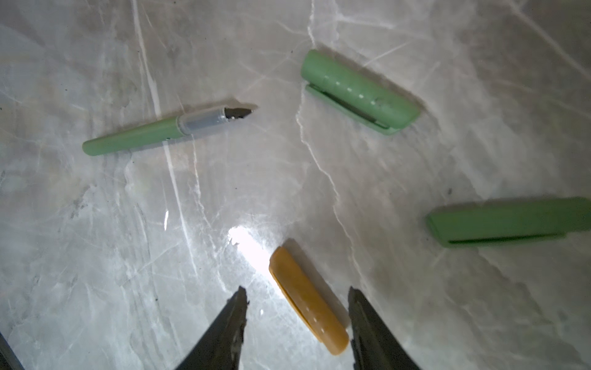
If the green pen near (160, 131) were picked up and set down at the matching cap near (308, 299), it would have traveled across the image to the right.
Vertical direction of the matching cap near (308, 299) from the green pen near (160, 131) in the frame: down
